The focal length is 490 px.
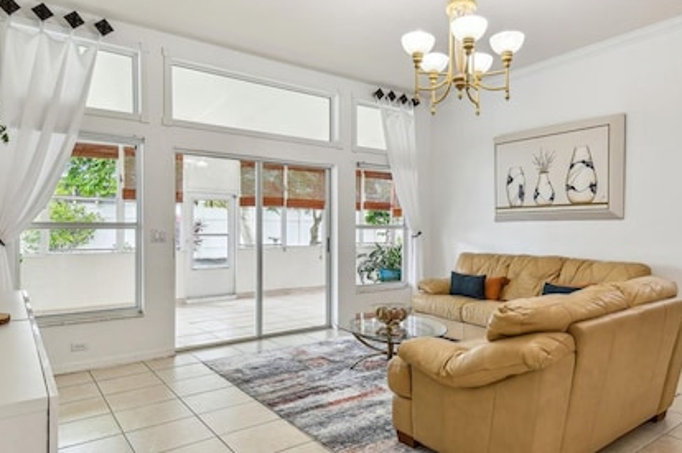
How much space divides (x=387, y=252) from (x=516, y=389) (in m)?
4.50

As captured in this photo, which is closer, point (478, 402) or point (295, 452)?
point (478, 402)

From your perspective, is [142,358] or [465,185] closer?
[142,358]

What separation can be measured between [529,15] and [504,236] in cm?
254

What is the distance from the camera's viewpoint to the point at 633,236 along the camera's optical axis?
4344 millimetres

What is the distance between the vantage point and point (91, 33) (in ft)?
14.6

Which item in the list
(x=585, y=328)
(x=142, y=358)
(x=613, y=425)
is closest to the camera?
(x=585, y=328)

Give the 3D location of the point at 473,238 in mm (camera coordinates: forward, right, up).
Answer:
(6069, 1709, -145)

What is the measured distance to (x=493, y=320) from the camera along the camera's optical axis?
2094 millimetres

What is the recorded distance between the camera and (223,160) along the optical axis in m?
5.63

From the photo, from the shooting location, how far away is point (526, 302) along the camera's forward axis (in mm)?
2108

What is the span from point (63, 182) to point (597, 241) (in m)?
5.00

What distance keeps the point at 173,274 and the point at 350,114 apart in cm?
275

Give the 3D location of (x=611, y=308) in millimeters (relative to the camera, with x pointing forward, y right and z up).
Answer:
(2262, 1329, -402)

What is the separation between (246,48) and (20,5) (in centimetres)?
186

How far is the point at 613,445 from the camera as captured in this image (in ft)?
8.69

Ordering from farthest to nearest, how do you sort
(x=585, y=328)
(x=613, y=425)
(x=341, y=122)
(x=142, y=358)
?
1. (x=341, y=122)
2. (x=142, y=358)
3. (x=613, y=425)
4. (x=585, y=328)

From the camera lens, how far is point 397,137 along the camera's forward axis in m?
6.30

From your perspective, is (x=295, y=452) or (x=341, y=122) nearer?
(x=295, y=452)

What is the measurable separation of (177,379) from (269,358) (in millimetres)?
853

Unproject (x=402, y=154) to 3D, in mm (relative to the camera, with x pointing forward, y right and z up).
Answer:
(6342, 833, 958)

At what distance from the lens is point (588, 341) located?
6.82ft

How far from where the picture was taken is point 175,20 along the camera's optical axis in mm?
4494
